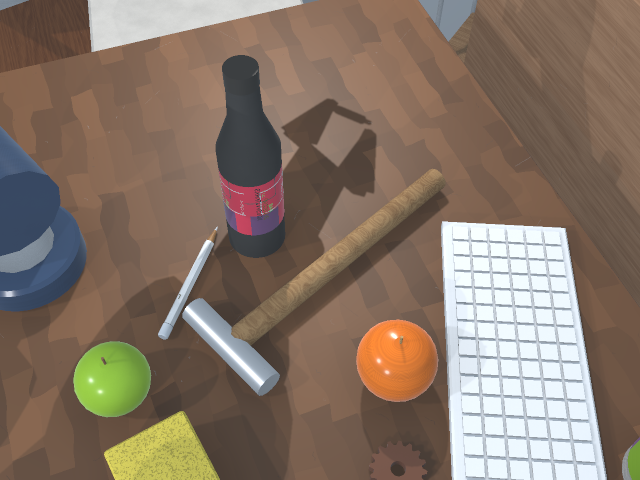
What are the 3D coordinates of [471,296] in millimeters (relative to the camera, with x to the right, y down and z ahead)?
(149, 55, 731)

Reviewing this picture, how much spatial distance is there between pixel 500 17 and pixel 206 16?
66.9 centimetres

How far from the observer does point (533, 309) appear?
727 mm

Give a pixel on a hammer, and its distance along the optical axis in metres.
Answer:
(301, 288), 0.726 metres

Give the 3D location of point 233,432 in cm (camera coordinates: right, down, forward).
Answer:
(-7.7, 17.2, 66.6)

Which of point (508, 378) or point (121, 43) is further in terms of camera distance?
point (121, 43)

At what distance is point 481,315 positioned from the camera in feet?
2.359

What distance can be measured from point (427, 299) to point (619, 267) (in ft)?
1.264

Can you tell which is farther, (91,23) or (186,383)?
(91,23)

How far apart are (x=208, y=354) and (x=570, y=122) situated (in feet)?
1.967

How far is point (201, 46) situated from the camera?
3.178 feet

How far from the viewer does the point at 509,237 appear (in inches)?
30.45

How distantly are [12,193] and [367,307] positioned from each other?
344mm

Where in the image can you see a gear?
(397, 458)

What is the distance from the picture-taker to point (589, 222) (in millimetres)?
1035

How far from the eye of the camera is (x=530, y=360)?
2.279 feet

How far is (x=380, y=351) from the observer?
64.3 cm

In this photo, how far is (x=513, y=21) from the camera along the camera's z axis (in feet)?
3.517

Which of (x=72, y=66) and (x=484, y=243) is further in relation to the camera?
(x=72, y=66)
